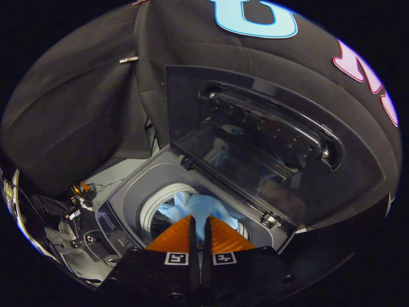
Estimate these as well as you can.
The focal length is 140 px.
Relative to the camera, the spot at pixel (249, 84) sits at a depth of 11.7 centimetres.
By my estimate, the spot at pixel (113, 129) is 88.2 centimetres from the camera.
Comparing how far the spot at pixel (112, 141) and the spot at pixel (137, 153) are from the camera, the nearer is the spot at pixel (112, 141).
